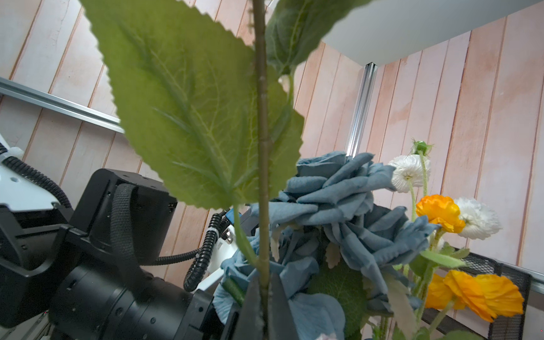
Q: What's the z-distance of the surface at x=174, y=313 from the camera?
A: 15.6 cm
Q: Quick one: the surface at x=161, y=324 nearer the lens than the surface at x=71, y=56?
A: yep
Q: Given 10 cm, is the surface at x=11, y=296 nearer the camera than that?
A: nope
